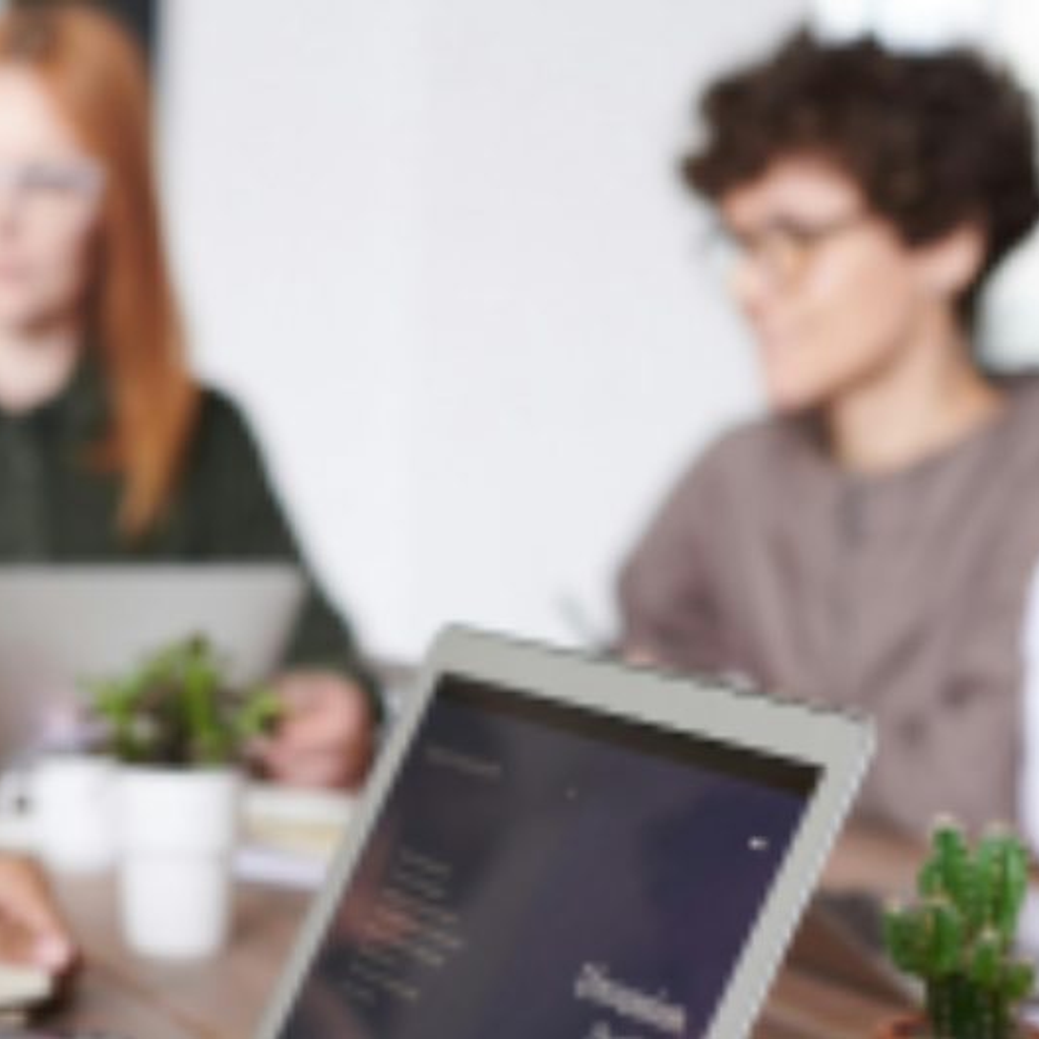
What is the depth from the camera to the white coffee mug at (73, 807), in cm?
151.8
